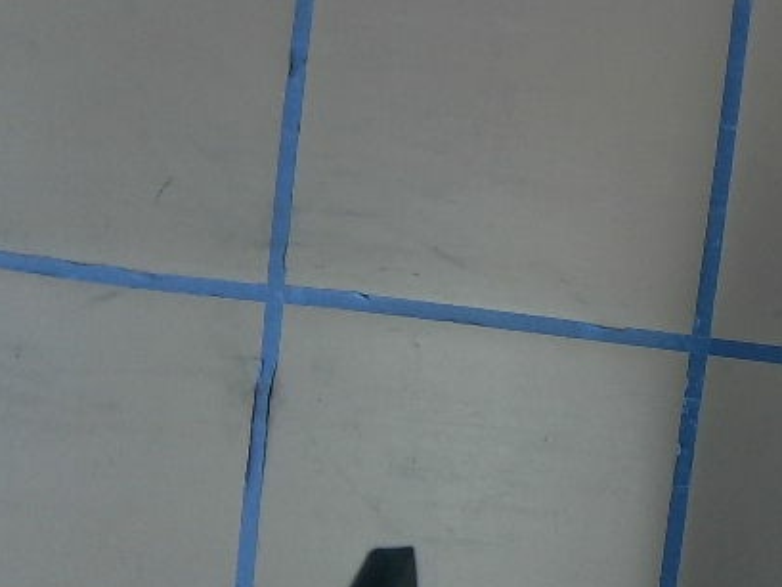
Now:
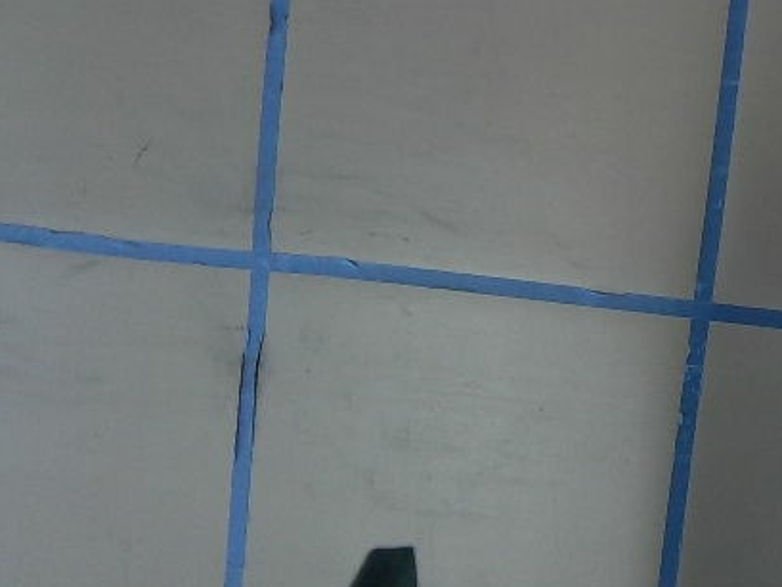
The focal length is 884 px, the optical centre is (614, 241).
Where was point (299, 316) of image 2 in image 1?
[311, 347]
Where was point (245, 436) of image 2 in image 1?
[256, 464]
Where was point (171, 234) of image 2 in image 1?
[189, 267]
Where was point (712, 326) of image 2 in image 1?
[710, 360]
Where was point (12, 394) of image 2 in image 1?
[30, 421]
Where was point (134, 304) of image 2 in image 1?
[152, 335]
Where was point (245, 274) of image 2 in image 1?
[260, 306]
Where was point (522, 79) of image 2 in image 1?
[530, 122]
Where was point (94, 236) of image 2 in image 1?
[114, 268]
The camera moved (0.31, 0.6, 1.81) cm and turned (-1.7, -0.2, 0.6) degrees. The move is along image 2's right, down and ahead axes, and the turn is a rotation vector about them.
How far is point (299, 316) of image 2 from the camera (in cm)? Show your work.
Same point in image 1: (311, 347)
Lens distortion: small
Corrected for the turn = (311, 347) rotated by (1.7, 0.2, -0.6) degrees = (316, 324)
Shift in x = 316 - 299 = 17 px
Pixels from centre = 316 - 614 = -298 px
Depth = (focal length × move right - pixels from centre × move ahead) / shift = (884 × 0.31 - (-298) × 1.81) / 17 = (274.04 - (-539.38)) / 17 = 813.42 / 17 = 47.8 cm
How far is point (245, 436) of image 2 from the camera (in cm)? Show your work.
Same point in image 1: (256, 464)
Lens distortion: small
Corrected for the turn = (256, 464) rotated by (1.7, 0.2, -0.6) degrees = (264, 440)
Shift in x = 264 - 245 = 19 px
Pixels from centre = 264 - 614 = -350 px
Depth = (focal length × move right - pixels from centre × move ahead) / shift = (884 × 0.31 - (-350) × 1.81) / 19 = (274.04 - (-633.5)) / 19 = 907.54 / 19 = 47.8 cm
